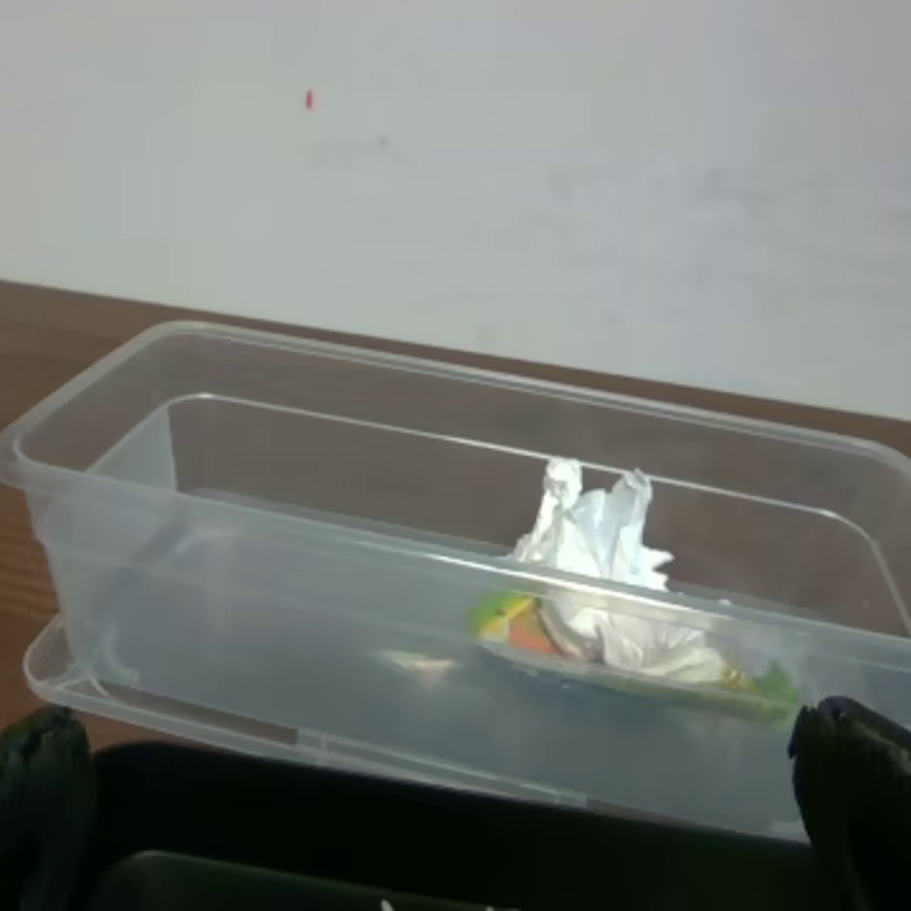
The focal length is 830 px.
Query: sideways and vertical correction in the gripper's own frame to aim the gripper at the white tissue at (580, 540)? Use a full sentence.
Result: Move the gripper 5.9 centimeters to the right and 10.7 centimeters down.
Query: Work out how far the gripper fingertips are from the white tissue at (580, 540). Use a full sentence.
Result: The Euclidean distance from the gripper fingertips to the white tissue at (580, 540) is 24.9 centimeters.
